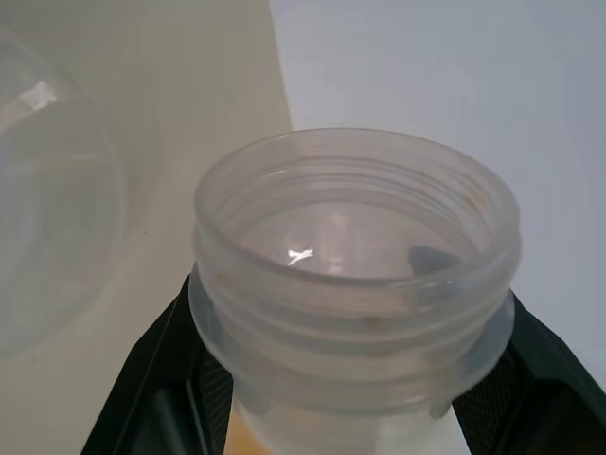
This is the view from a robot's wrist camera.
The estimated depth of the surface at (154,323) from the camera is 6.7 cm.
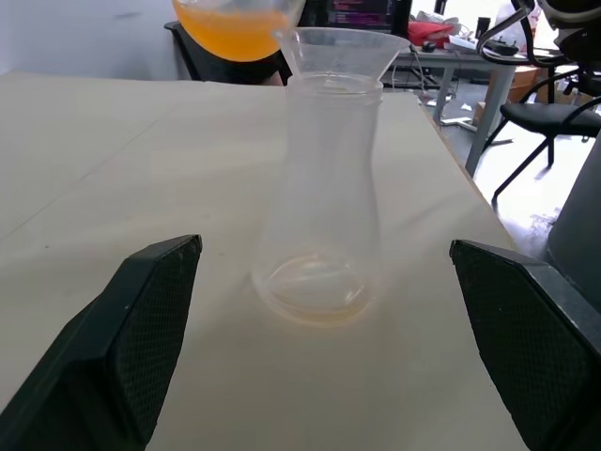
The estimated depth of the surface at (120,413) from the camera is 6.1 cm.
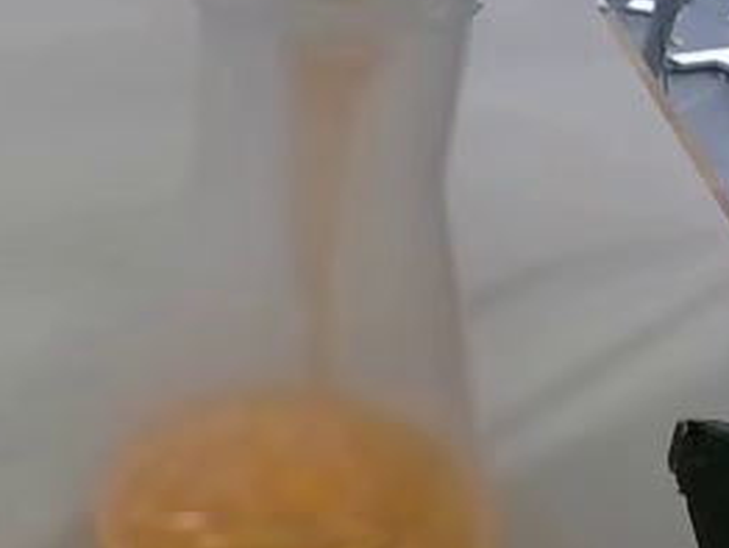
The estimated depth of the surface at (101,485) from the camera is 22.7 cm.
